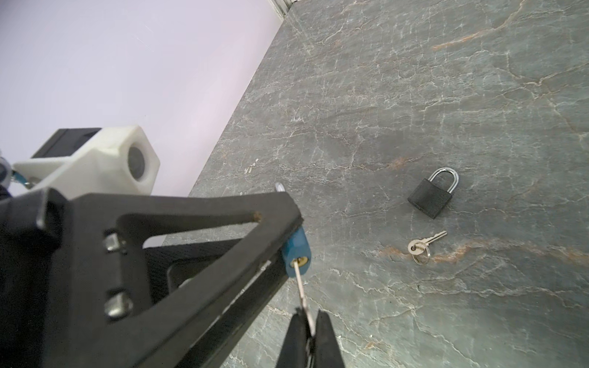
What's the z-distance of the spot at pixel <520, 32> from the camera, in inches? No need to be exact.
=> 11 in.
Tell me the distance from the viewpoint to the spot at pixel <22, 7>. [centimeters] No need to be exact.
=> 39 cm.
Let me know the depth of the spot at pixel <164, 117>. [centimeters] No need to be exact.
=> 53 cm.
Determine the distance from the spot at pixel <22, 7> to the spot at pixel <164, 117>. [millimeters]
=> 224 mm.
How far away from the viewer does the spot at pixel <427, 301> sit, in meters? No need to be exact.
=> 0.22 m.
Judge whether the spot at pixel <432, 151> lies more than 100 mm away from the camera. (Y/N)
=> Y.
